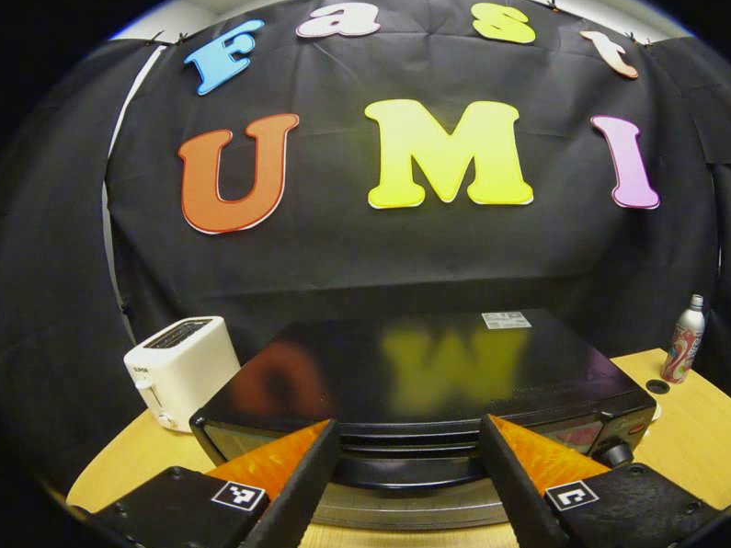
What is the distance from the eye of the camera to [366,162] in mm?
525

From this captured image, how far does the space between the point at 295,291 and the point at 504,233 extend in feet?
1.361

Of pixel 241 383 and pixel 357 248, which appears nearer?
pixel 241 383

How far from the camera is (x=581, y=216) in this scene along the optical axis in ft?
1.555

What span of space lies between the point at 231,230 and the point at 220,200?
0.273 ft

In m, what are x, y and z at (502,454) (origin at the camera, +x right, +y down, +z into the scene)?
(0.051, 0.081, 0.086)

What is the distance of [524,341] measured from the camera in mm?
206

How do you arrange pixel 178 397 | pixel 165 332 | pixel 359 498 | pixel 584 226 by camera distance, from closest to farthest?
pixel 359 498, pixel 178 397, pixel 165 332, pixel 584 226

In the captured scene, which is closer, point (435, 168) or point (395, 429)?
point (395, 429)

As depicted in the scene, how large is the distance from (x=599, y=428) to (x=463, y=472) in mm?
86

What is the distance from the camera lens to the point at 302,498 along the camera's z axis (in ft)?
0.246

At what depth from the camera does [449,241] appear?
51.6 cm

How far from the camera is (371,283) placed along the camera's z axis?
537 mm

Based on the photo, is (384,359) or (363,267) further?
(363,267)

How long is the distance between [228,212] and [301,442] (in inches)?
22.37

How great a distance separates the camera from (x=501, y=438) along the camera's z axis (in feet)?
0.317

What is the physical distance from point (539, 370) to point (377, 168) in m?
0.479

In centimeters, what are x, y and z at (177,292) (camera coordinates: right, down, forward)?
(-44.7, 3.5, 58.8)

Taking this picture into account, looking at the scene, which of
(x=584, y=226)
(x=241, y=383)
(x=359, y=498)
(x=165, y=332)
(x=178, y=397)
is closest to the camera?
(x=359, y=498)

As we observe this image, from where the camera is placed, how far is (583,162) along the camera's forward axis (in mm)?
464

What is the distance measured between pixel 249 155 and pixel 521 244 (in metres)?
0.590

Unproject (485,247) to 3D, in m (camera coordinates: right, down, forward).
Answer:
(0.218, -0.059, 0.508)

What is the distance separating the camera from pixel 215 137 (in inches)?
21.50
